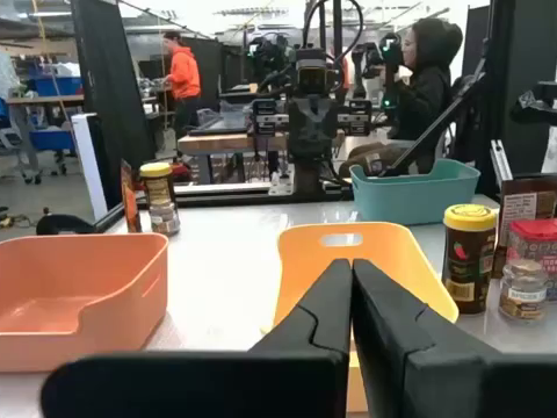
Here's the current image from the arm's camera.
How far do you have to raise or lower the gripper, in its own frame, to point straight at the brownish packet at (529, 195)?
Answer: Go 7.0 cm down.
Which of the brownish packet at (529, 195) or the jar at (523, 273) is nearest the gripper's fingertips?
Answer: Pretty sure it's the jar.
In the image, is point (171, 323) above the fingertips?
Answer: No.
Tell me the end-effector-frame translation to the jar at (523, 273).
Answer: Move the gripper 18.6 cm right, 12.3 cm down and 22.3 cm forward.
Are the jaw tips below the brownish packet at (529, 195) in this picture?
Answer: Yes.
